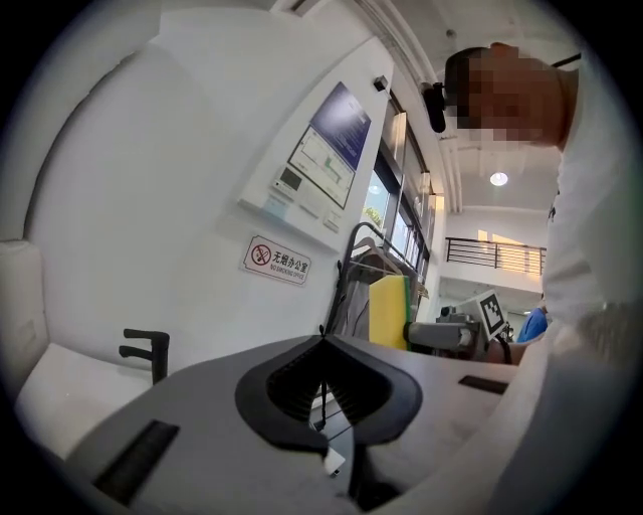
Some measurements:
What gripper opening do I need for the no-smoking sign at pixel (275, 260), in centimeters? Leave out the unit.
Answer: 11.4
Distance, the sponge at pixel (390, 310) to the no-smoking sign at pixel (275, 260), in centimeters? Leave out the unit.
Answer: 41.2
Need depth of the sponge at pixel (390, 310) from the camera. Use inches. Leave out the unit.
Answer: 6.9
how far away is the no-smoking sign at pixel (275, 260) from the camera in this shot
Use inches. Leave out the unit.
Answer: 19.8
